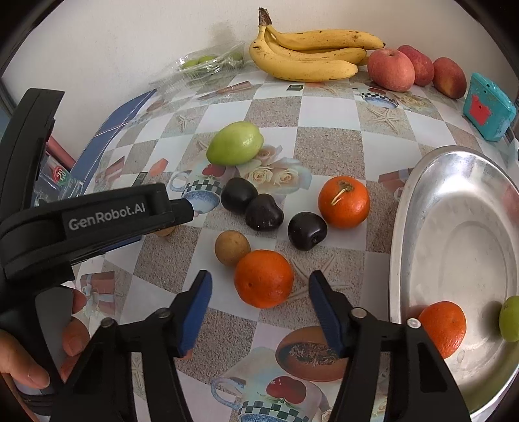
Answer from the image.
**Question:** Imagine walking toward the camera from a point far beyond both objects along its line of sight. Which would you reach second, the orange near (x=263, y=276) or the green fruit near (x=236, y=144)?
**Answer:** The orange.

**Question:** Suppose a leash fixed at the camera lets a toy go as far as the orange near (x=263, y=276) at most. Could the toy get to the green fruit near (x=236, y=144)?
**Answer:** No.

